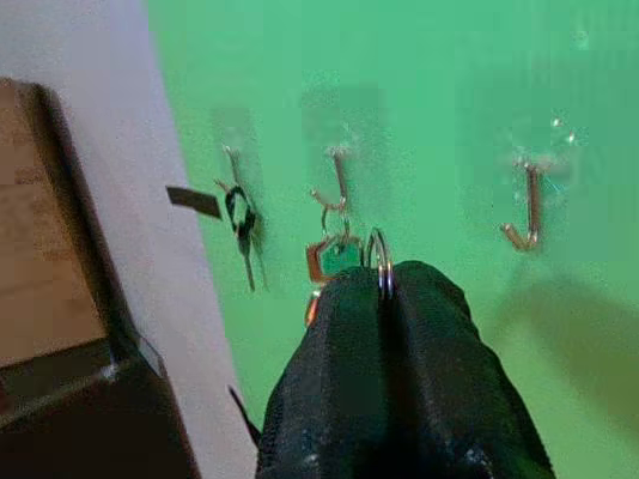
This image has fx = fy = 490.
What's the range from the camera to the spot at 334,325 in cm? Roughly is fine. 7 centimetres
Of the spot at 399,332 and the following hook at 533,212, which sits deeper in the scene? the following hook at 533,212
Compute the norm of the vector from the spot at 242,149 to the following hook at 533,212. Report lengths in cm. Roughly is fine. 18 centimetres
